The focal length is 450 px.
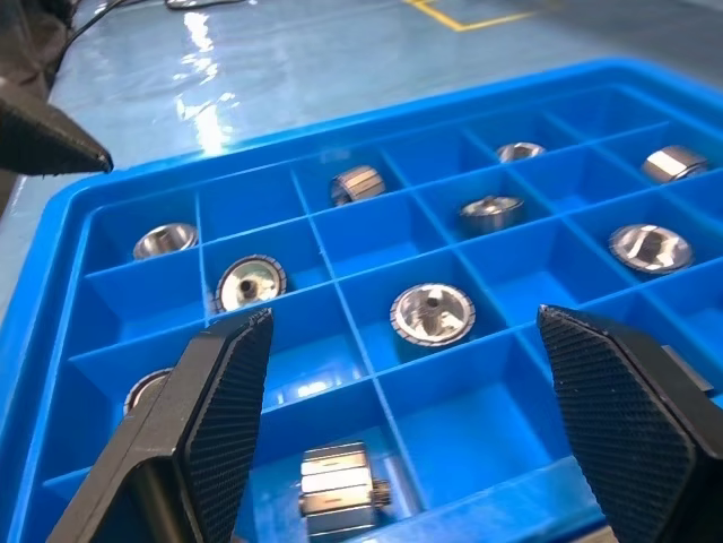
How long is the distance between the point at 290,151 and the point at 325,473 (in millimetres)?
166

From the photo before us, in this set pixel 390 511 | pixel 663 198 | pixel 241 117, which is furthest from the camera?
pixel 241 117

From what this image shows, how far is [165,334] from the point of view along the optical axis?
16.8 cm

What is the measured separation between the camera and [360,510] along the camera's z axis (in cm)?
13.5

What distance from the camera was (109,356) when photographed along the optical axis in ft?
0.540

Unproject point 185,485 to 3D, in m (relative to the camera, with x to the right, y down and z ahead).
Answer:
(-0.023, 0.030, 0.061)

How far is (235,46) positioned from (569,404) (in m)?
0.573

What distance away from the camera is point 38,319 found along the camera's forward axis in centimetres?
15.8

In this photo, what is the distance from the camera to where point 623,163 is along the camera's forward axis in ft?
0.741

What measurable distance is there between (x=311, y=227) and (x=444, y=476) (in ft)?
0.404

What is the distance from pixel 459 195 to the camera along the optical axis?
9.27 inches

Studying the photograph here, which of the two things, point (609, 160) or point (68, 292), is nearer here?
point (68, 292)

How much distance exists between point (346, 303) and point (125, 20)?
0.720m

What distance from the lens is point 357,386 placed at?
15.2 centimetres

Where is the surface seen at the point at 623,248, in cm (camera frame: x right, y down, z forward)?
(12.3, -1.0, 20.3)

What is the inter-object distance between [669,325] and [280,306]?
146mm

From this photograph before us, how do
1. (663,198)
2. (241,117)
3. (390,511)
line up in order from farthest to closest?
(241,117) > (663,198) > (390,511)

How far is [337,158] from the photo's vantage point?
25.3cm

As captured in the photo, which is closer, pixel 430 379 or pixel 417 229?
pixel 430 379

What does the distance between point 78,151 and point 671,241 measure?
0.759 feet

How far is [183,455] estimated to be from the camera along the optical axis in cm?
6.1

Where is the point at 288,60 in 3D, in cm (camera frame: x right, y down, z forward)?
(-7.2, -23.3, 49.5)

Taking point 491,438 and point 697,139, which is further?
point 697,139
